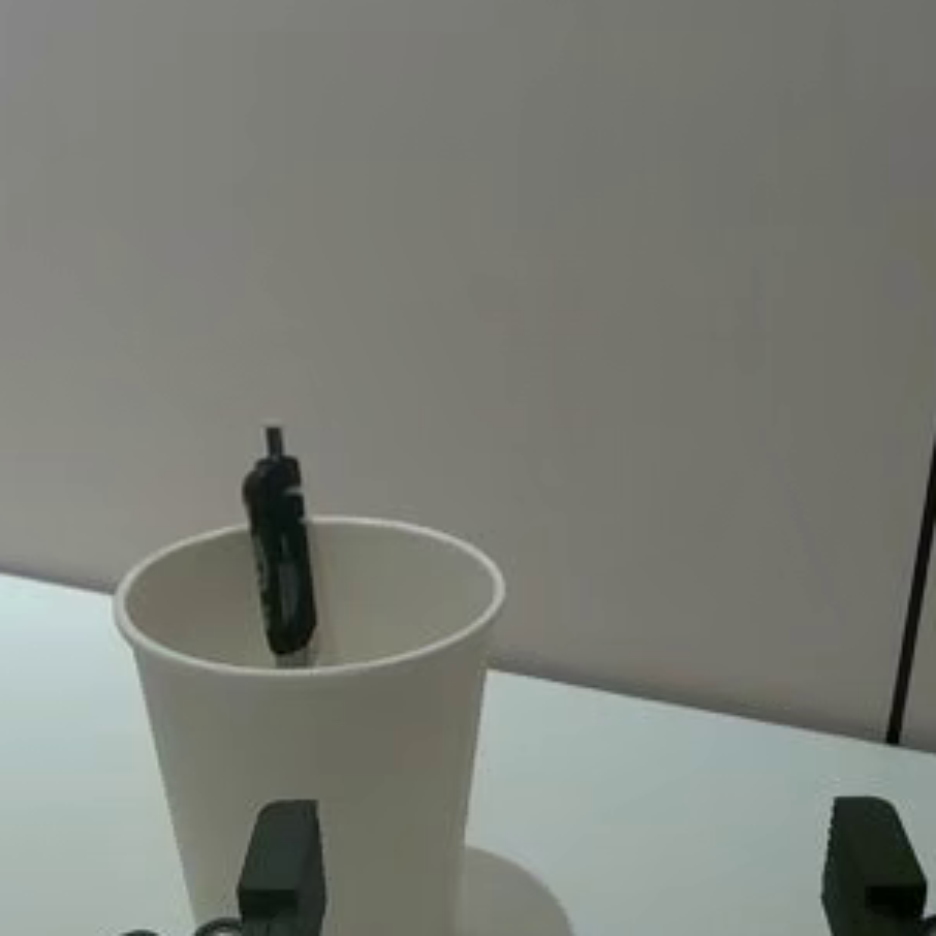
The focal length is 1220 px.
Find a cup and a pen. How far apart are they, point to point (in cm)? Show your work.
Cup: pixel (364, 732), depth ≈ 25.2 cm
Pen: pixel (277, 512), depth ≈ 30.6 cm
Offset in the image plane ≈ 5.6 cm
Depth offset = 30.6 − 25.2 = 5.4 cm
Straight-line distance = √(offset in the image plane² + depth offset²) = √(5.6² + 5.4²) = 7.8 cm
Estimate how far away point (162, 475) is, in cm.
51.5
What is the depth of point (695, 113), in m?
0.386
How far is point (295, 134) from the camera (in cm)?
43.5
